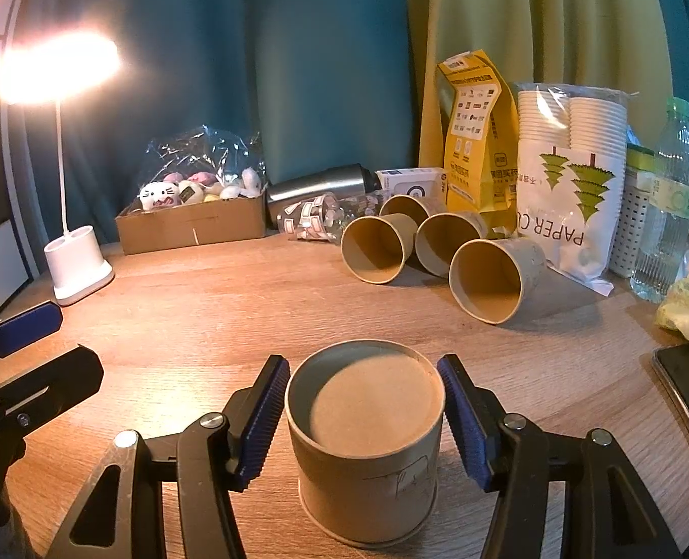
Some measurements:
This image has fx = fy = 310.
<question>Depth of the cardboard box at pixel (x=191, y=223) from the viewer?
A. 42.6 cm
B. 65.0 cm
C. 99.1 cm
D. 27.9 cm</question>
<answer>A</answer>
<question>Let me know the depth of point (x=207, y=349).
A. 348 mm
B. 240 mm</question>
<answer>B</answer>
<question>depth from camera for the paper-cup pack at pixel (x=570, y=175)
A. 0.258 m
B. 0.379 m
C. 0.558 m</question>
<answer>A</answer>
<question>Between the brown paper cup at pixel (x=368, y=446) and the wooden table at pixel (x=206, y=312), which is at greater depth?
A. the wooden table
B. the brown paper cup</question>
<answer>A</answer>
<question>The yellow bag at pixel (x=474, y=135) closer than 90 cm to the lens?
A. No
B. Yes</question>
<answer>B</answer>
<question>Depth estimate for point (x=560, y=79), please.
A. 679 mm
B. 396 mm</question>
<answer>B</answer>
